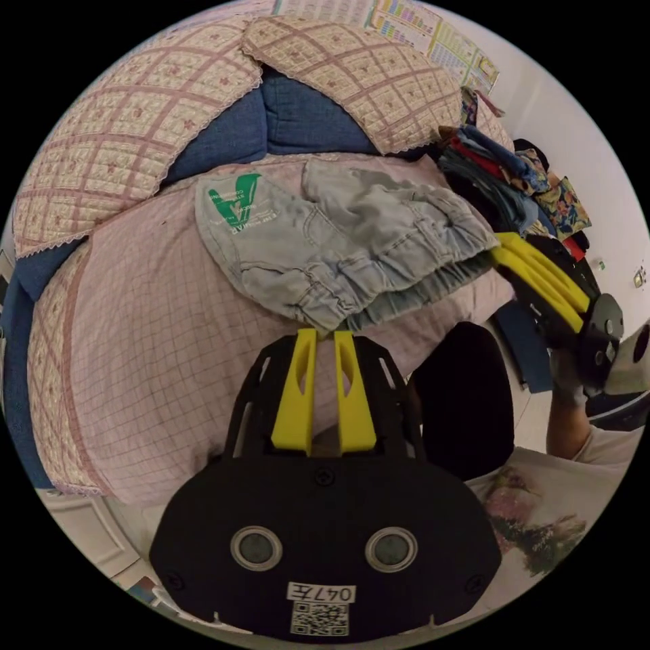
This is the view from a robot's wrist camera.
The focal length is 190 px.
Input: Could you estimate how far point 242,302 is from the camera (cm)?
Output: About 32.0 centimetres
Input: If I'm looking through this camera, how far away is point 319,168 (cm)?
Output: About 53.0 centimetres
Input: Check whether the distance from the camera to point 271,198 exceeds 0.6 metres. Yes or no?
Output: No
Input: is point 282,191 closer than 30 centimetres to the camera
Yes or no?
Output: No
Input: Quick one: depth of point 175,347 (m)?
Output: About 0.271 metres
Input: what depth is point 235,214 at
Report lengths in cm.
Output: About 38.9 centimetres
